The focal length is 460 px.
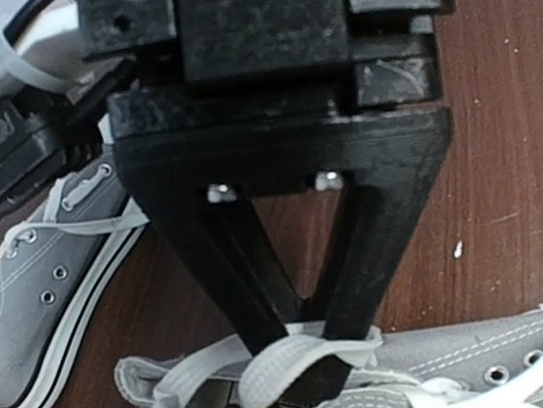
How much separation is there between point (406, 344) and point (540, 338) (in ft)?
0.172

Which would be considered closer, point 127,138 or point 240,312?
point 127,138

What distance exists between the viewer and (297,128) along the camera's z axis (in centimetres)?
8.0

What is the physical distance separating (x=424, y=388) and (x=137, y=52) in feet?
0.422

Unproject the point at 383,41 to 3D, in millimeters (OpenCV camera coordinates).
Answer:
(21, -30, 78)

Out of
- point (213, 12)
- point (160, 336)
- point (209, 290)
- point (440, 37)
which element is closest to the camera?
point (213, 12)

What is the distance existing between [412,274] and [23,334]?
0.224 metres

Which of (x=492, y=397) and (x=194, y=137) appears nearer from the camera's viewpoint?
(x=194, y=137)

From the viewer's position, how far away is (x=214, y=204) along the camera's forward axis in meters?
0.093

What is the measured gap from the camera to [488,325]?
16.0cm

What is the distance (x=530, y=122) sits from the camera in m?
0.240

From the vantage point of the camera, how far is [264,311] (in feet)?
0.341

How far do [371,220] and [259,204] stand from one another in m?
0.196

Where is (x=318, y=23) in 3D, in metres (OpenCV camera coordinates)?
(0.008, -0.028, 0.068)

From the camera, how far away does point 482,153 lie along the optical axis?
24.3 cm

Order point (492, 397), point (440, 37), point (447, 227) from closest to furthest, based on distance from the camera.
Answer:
point (492, 397), point (447, 227), point (440, 37)

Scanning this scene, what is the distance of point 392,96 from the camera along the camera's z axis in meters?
0.081

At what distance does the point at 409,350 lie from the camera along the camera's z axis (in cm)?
16.5

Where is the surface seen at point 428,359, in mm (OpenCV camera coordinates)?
(60, 59, 160)

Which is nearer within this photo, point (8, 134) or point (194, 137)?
point (194, 137)

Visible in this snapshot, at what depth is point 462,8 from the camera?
0.308m

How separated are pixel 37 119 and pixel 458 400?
0.151 meters

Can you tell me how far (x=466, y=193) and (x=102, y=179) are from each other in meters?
0.222
